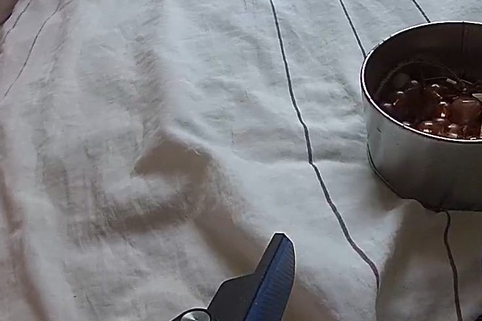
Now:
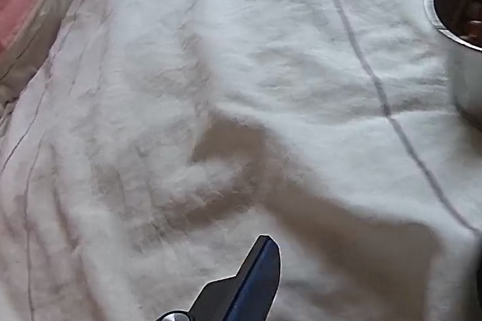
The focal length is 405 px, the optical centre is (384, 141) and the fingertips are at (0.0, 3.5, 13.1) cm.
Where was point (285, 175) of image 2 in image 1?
[219, 200]
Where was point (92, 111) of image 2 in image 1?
[44, 102]
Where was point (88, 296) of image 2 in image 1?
[24, 279]
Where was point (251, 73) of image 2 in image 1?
[198, 102]
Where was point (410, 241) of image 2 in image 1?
[322, 273]
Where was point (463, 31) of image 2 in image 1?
[387, 99]
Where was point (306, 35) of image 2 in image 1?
[250, 75]
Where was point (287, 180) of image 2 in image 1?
[220, 204]
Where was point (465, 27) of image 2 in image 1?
[389, 96]
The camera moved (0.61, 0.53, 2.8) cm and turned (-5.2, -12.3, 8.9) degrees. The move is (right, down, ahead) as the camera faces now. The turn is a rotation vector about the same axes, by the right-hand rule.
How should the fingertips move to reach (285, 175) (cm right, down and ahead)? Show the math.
Same point in image 1: (219, 200)
Lens distortion: too large to triangulate
Estimated depth ~ 14.0 cm
Right of the camera = (x - centre x) * depth / focal length = (285 - 384) * 14.0 / 405 = -3.4 cm
Down from the camera = (y - centre y) * depth / focal length = (175 - 141) * 14.0 / 405 = 1.2 cm
From the fingertips = (right, down, depth) - fingertips = (-3.4, 1.2, 14.0) - (0.0, 3.5, 13.1) = (-3.4, -2.3, 0.9) cm
Is that point where the fingertips would close? no
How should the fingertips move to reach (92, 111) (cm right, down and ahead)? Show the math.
Same point in image 1: (44, 102)
Lens distortion: too large to triangulate
Estimated depth ~ 21.2 cm
Right of the camera ~ -18.9 cm
Down from the camera ~ -1.9 cm
From the fingertips = (right, down, depth) - fingertips = (-18.9, -1.9, 21.2) - (0.0, 3.5, 13.1) = (-18.9, -5.4, 8.1) cm
Is that point where the fingertips would close? no
